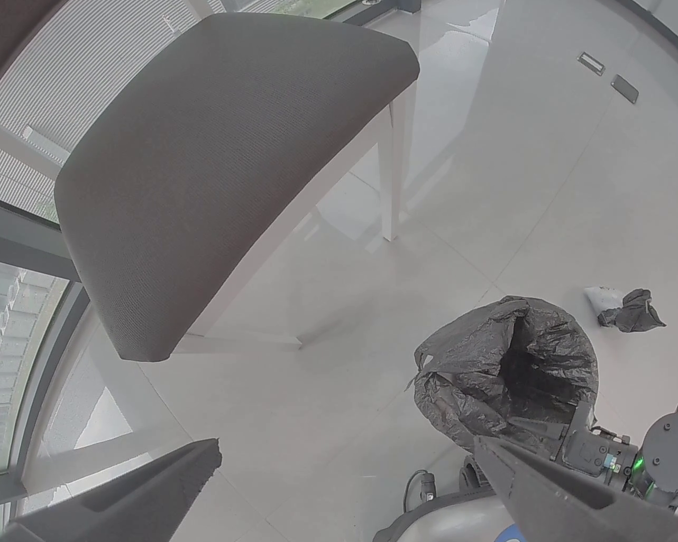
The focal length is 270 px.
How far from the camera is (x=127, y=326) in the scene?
0.565 feet

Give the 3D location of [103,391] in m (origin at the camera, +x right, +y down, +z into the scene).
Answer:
(-0.760, 0.361, 0.648)

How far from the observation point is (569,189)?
1.954 ft

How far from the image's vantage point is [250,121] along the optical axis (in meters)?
0.202

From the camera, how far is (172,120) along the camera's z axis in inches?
8.89

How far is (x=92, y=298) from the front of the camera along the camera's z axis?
0.626 feet

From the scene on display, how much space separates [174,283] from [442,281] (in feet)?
1.762

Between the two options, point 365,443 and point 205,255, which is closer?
point 205,255

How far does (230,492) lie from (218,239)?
69.0 centimetres

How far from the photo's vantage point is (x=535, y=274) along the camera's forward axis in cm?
55.6

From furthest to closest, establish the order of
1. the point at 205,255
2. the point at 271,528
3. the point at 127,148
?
the point at 271,528 → the point at 127,148 → the point at 205,255

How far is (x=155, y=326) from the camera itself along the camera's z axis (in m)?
0.175

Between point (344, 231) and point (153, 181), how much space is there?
0.481 m

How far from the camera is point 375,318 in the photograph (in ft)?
1.928

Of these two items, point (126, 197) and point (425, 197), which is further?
point (425, 197)

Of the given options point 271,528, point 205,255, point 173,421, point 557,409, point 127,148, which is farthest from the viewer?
point 173,421

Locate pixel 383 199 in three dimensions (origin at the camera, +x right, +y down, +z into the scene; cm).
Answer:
(7.6, -12.5, 47.0)

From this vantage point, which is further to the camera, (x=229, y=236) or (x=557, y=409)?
(x=557, y=409)

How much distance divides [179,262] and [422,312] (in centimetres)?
50.3

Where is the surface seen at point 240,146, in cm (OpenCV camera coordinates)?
(-7.4, -9.7, 19.5)

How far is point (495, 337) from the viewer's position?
0.985 ft

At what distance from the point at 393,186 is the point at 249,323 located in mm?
448

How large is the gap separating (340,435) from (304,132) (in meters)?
0.568
